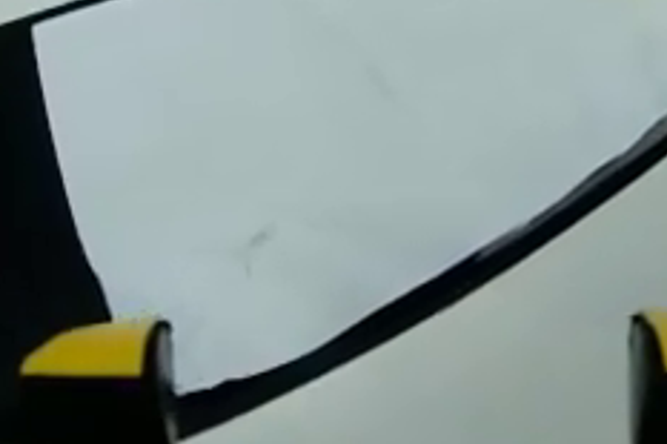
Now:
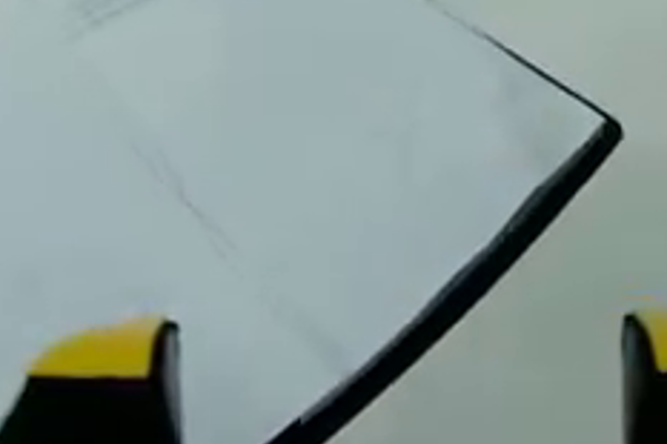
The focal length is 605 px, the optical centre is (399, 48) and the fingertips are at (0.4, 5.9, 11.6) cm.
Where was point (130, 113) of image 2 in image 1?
[356, 48]
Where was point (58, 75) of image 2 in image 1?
[291, 17]
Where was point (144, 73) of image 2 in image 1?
[366, 22]
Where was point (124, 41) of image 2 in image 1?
[348, 2]
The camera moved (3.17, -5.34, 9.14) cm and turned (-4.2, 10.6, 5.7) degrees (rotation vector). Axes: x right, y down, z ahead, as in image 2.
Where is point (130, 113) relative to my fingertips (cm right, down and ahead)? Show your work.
Same point in image 1: (356, 48)
Lens distortion: too large to triangulate
Estimated depth ≈ 26.7 cm
Right of the camera ≈ -12.9 cm
Down from the camera ≈ 3.1 cm
Offset = (right, down, depth) - fingertips = (-12.9, 3.1, 26.7) - (0.4, 5.9, 11.6) = (-13.3, -2.8, 15.1) cm
Is that point where the fingertips would close? no
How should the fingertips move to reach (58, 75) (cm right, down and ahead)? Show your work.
Same point in image 1: (291, 17)
Lens distortion: too large to triangulate
Estimated depth ≈ 28.0 cm
Right of the camera ≈ -17.9 cm
Down from the camera ≈ 1.4 cm
Offset = (right, down, depth) - fingertips = (-17.9, 1.4, 28.0) - (0.4, 5.9, 11.6) = (-18.3, -4.5, 16.4) cm
Is that point where the fingertips would close? no
